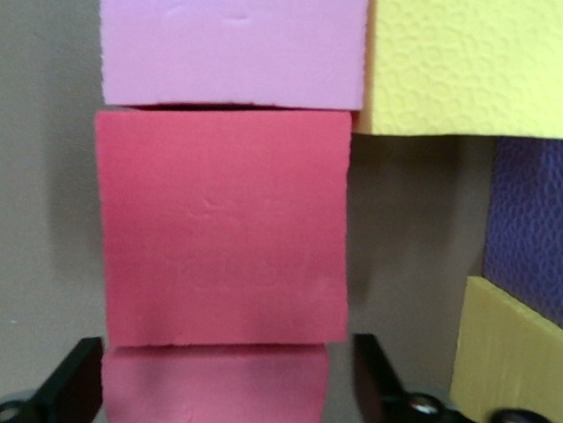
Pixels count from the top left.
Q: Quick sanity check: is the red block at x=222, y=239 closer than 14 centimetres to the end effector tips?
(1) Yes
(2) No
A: 1
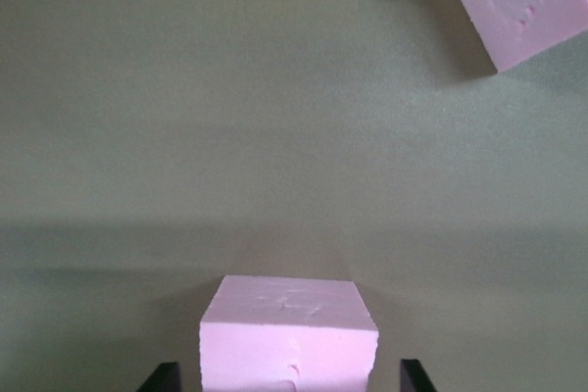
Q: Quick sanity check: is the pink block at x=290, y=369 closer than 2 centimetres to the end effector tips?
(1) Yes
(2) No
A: 2
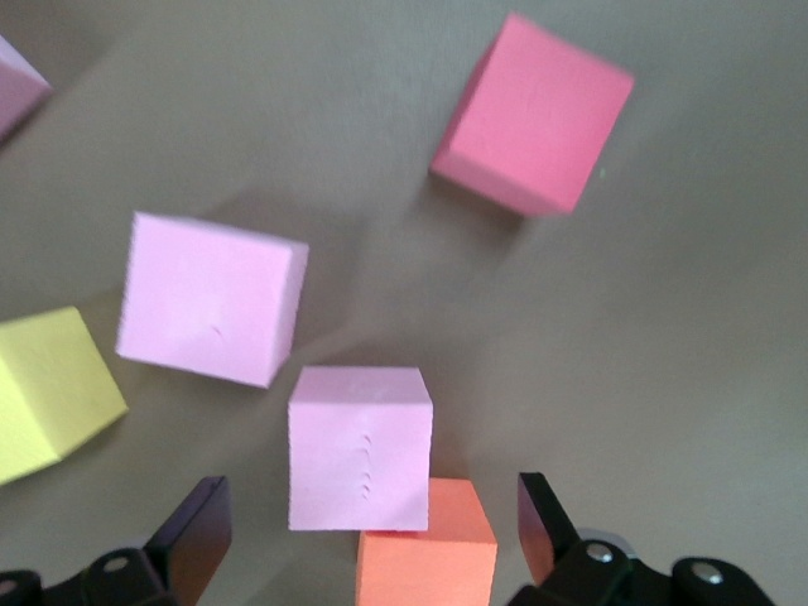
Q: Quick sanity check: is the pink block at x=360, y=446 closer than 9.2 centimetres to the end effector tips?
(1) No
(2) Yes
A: 2
